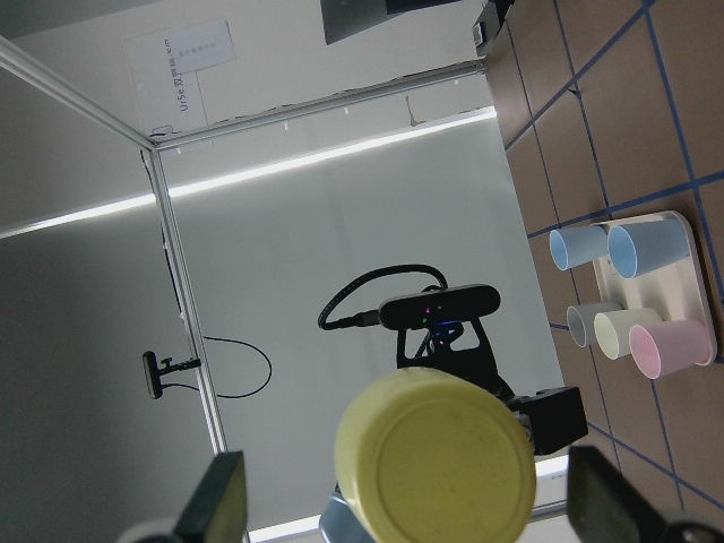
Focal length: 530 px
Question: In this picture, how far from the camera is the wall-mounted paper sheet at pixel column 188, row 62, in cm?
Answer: 265.0 centimetres

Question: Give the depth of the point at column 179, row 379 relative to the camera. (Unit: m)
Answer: 1.501 metres

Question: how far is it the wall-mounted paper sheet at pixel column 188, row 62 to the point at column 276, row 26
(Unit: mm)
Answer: 481 millimetres

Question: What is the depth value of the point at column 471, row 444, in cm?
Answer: 18.9 centimetres

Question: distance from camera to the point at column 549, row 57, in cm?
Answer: 99.8 centimetres

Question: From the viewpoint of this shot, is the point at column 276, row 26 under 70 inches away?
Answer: no

